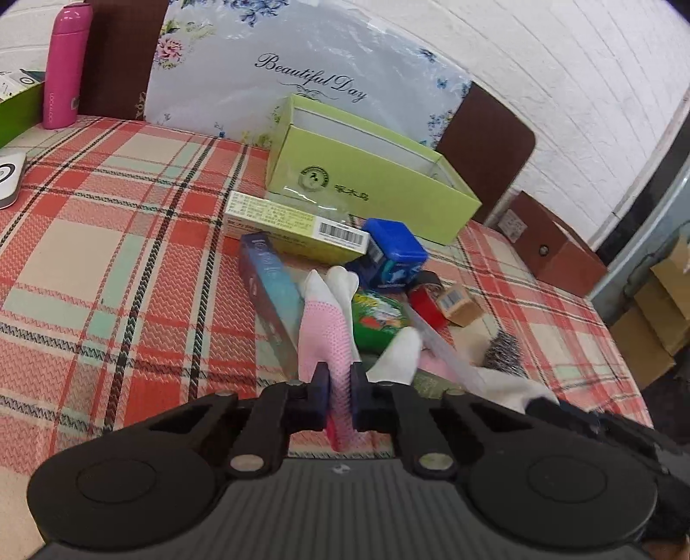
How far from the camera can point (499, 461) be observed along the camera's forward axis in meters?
0.054

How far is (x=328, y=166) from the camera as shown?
1.127 feet

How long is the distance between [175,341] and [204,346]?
0.021 meters

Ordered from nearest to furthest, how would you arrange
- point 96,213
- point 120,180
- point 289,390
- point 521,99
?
point 289,390
point 96,213
point 120,180
point 521,99

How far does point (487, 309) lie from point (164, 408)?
0.390 metres

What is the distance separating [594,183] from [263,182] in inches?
32.81

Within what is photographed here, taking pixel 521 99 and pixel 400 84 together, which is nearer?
pixel 400 84

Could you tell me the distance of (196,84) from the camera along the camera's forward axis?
36.0cm

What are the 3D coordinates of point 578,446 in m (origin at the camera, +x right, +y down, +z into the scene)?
(0.054, 0.036, 0.052)

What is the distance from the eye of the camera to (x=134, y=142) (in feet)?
1.047

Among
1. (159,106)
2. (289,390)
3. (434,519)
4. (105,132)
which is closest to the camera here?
(434,519)

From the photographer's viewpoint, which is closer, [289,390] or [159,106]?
[289,390]

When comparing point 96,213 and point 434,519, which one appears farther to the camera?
point 96,213

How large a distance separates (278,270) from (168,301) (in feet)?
0.281

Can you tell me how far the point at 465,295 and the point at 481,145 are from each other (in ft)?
1.243

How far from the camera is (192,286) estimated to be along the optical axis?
9.06 inches

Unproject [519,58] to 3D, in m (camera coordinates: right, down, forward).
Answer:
(0.325, -0.422, 0.397)

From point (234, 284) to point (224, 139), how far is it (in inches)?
11.39

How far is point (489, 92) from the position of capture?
17.73 inches

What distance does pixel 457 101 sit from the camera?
17.40 inches

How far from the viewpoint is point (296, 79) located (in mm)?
389

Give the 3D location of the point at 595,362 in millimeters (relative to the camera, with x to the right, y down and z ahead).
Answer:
(502, 141, 474)

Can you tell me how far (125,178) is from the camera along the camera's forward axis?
26.9cm
